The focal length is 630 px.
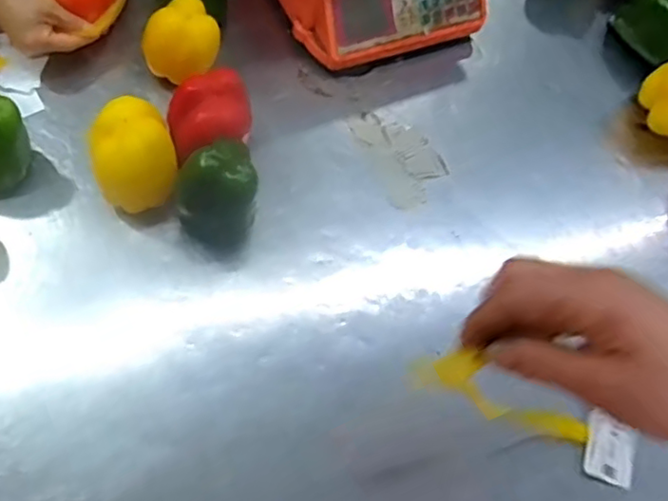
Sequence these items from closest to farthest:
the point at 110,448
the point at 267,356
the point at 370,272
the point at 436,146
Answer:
1. the point at 110,448
2. the point at 267,356
3. the point at 370,272
4. the point at 436,146

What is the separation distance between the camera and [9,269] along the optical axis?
55.1cm

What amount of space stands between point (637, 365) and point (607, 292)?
0.034 meters

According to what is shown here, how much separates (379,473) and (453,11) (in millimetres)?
508

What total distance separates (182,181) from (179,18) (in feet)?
0.667

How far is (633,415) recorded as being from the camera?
0.319m

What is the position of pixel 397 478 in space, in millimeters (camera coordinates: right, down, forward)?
(48, 186, 544)

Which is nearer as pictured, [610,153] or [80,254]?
[80,254]

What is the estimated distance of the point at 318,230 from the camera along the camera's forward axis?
63.2cm

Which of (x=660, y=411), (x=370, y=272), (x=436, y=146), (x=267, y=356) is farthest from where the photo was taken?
(x=436, y=146)

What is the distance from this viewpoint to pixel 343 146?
0.677 metres

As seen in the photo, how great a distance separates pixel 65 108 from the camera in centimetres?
63.1

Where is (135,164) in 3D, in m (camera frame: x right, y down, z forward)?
(-0.174, -0.075, 0.525)

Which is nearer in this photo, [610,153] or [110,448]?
[110,448]

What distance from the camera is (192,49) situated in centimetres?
63.2

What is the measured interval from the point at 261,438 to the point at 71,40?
44.1 cm

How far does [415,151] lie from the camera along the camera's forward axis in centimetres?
69.4

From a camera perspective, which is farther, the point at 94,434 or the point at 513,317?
the point at 94,434

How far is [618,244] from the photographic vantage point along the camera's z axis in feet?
2.263

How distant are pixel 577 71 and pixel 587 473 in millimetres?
447

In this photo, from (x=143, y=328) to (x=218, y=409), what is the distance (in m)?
0.100

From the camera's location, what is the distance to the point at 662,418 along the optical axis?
31.4 centimetres

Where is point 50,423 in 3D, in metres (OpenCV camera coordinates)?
(-0.240, 0.146, 0.514)
